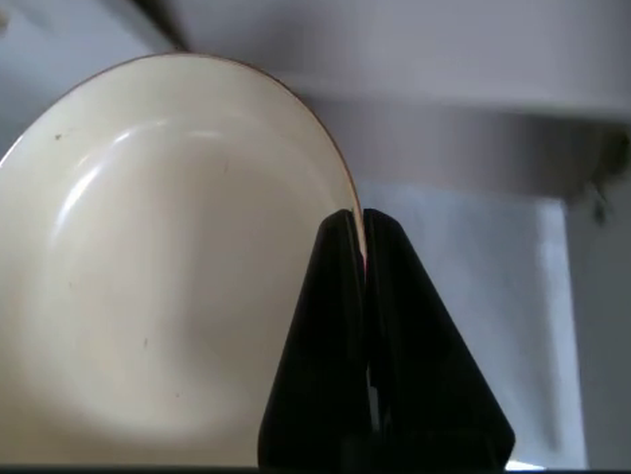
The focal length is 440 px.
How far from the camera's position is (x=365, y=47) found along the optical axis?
35.4 centimetres

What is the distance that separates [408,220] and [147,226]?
22.81 inches

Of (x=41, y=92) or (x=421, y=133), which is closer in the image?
(x=41, y=92)

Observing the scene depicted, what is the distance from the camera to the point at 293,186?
15.1 centimetres

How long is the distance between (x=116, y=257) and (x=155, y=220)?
0.065 ft

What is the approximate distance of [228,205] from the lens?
160 mm

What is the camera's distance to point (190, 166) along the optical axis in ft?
0.540

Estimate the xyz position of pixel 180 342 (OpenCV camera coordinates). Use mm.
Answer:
(-48, 37, 157)

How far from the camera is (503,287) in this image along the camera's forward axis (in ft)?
2.188

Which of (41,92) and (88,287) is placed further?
(41,92)

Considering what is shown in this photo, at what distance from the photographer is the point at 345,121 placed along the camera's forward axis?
2.077 ft

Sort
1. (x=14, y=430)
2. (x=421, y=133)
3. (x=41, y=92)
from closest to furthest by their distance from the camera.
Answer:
(x=14, y=430) → (x=41, y=92) → (x=421, y=133)

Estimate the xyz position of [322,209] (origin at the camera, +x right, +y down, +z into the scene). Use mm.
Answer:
(2, -9, 146)

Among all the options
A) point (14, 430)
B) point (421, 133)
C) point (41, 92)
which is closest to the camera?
point (14, 430)

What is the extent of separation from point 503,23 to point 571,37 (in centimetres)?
4.9

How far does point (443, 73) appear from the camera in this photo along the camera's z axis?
0.339 metres

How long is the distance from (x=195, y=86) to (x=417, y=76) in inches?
9.32

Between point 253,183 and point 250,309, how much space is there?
0.044 meters

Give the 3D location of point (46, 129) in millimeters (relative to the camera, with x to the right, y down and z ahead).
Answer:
(-96, -38, 158)

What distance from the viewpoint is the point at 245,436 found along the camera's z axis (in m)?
0.145

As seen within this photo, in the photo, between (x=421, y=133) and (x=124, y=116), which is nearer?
(x=124, y=116)

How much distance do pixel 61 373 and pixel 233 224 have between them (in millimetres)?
77

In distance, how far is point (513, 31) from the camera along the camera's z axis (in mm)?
327
